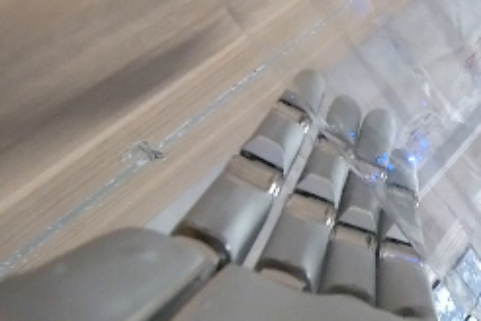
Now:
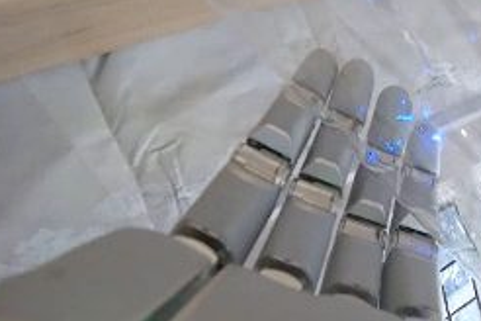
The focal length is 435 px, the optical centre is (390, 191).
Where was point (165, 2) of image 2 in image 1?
[161, 196]
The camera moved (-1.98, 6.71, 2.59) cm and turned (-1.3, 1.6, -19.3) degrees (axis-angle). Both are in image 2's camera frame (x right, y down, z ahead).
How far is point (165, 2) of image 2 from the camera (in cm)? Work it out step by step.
Match in image 1: (161, 196)
Lens distortion: small, but non-square pixels can throw off triangulation
Depth by eye ≈ 35.0 cm
